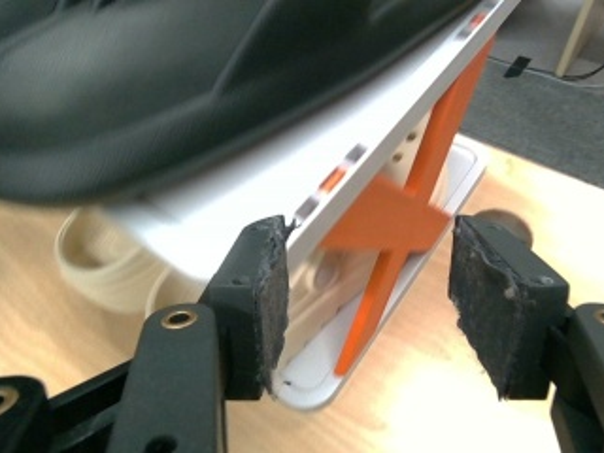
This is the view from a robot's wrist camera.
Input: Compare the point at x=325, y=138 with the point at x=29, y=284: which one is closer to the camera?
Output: The point at x=325, y=138
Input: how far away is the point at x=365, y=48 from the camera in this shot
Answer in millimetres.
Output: 153 millimeters
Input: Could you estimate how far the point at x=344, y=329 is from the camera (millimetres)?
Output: 268 millimeters
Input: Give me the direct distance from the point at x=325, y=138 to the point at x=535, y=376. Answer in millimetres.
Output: 102 millimeters
